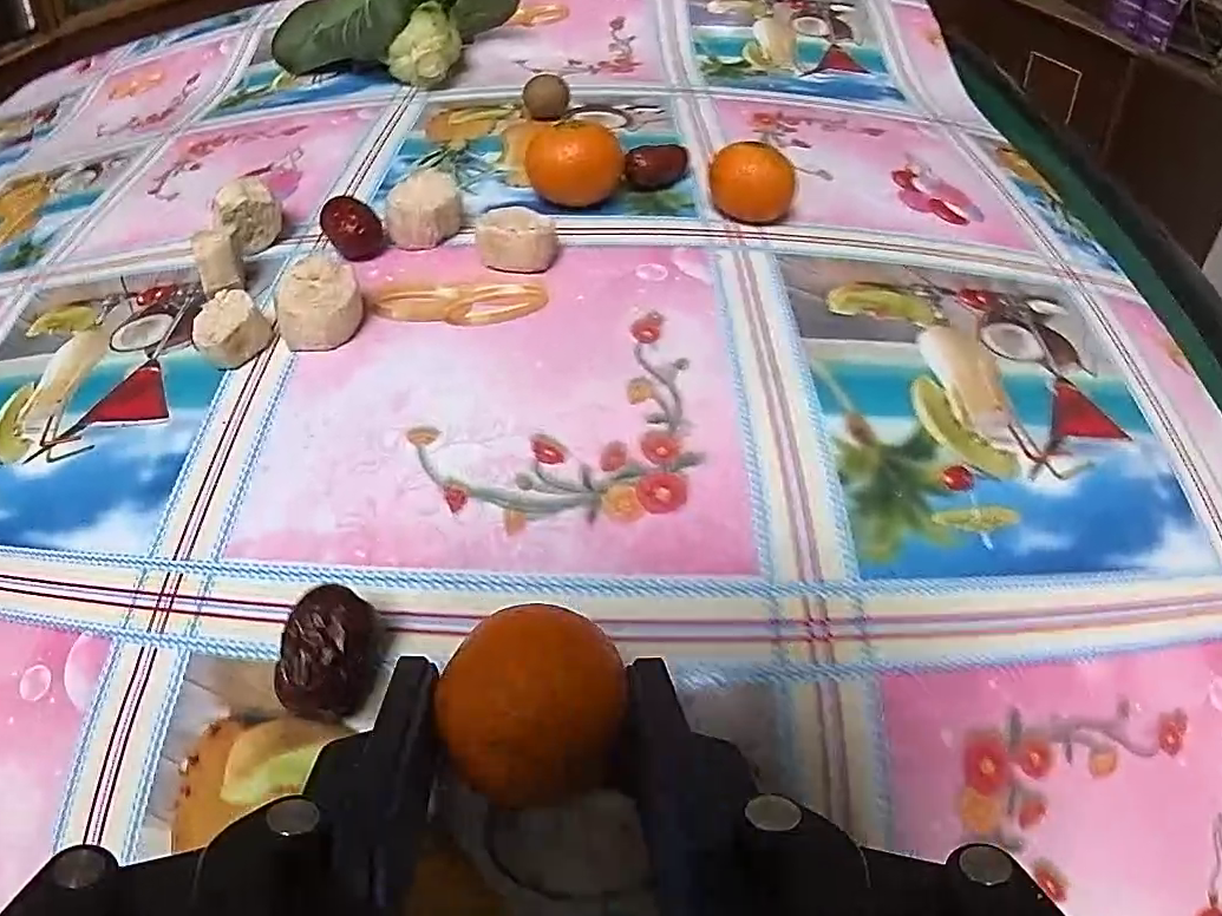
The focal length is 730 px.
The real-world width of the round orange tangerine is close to 28 millimeters.
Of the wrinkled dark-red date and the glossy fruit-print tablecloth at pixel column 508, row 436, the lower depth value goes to the wrinkled dark-red date.
